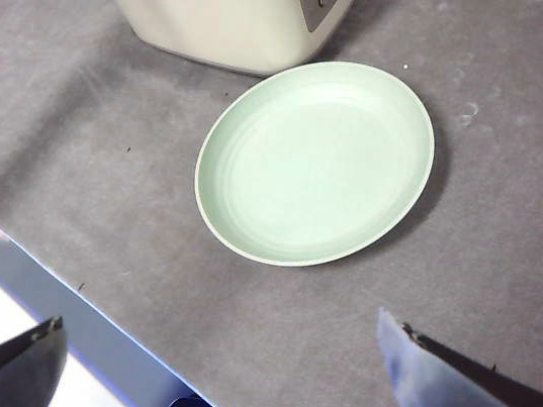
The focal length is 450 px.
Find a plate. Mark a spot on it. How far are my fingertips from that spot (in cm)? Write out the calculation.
Where the fingertips would meet: at (227, 328), depth ~ 13.4 cm
Plate: at (317, 161), depth ~ 39.8 cm
Ahead = object depth - fingertip depth = 39.8 - 13.4 = 26.4 cm
Right of the fingertips ~ 7.8 cm
Down from the fingertips ~ -9.6 cm
Distance = sqrt(ahead**2 + right**2 + down**2) = sqrt(26.4**2 + 7.8**2 + (-9.6)**2) = 29.2 cm
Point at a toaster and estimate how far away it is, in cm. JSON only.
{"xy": [263, 37], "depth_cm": 39.9}
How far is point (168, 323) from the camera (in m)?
0.388
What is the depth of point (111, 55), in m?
0.571
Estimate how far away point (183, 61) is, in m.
0.519
